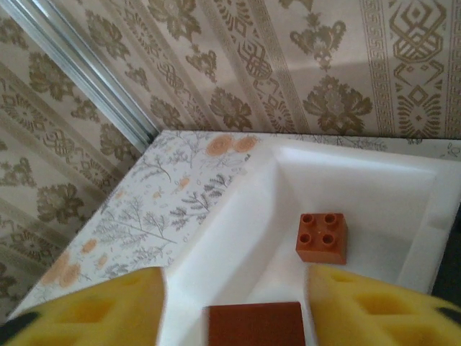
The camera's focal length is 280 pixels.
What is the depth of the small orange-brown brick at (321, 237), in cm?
19.4
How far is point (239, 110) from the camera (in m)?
0.363
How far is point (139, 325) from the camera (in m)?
0.070
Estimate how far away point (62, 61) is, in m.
0.410
